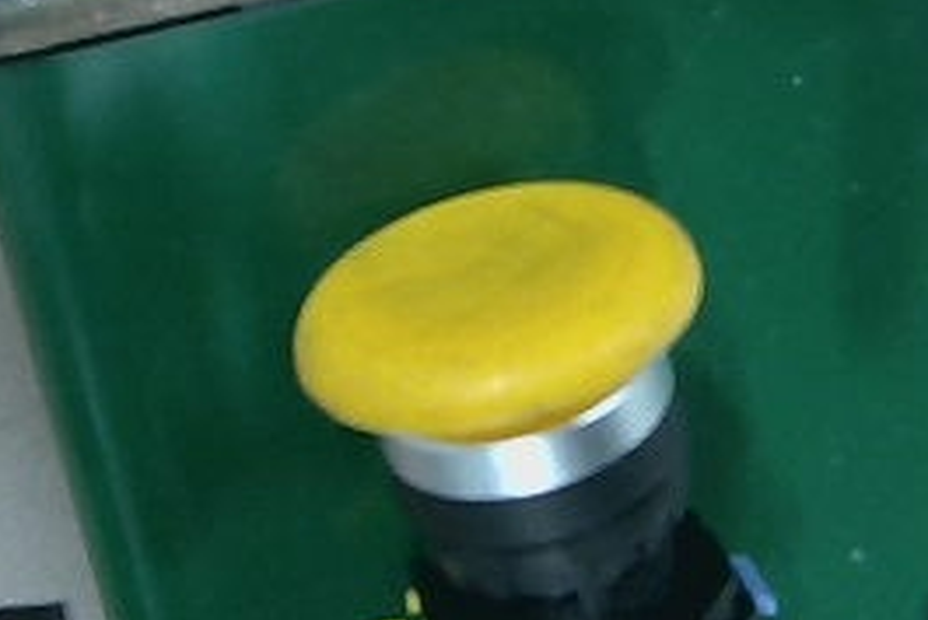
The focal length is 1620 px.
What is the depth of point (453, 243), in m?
0.166
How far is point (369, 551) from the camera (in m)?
0.180
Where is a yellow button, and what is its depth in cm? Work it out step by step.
Location: (506, 310)
Opposite edges: (297, 353), (698, 273)
Size in the image = sqrt((698 - 297)^2 + (353 - 273)^2) = 409 px
Actual size ≈ 4.1 cm
Distance from the camera = focal length * actual size / size in the image = 1620 * 4.1 / 409 = 16.2 cm
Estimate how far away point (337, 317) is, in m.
0.163
